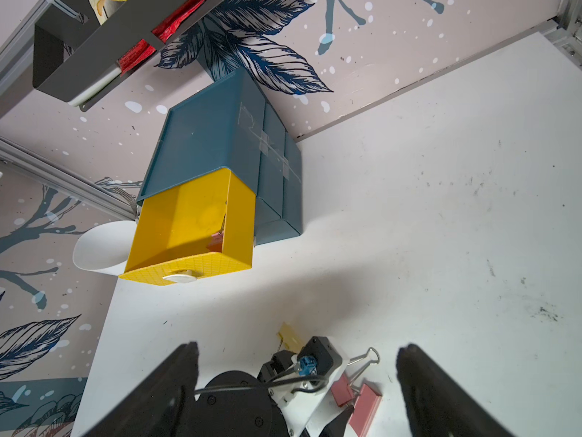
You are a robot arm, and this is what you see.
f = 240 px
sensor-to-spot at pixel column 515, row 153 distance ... 37 centimetres
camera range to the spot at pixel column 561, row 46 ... 41 centimetres
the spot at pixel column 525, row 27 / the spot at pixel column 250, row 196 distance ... 61 centimetres
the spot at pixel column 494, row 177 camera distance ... 37 centimetres
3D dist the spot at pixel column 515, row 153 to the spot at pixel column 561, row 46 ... 23 centimetres
